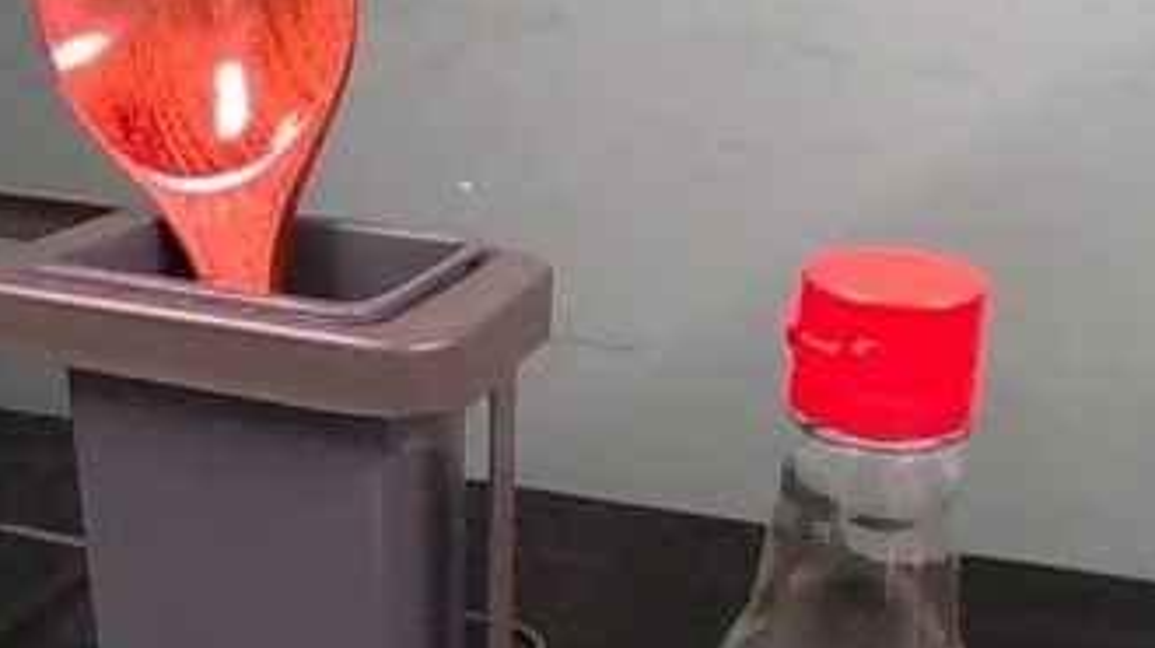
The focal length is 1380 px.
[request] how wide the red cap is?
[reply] Approx. 1.1 inches.
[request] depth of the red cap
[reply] Approx. 7.9 inches.
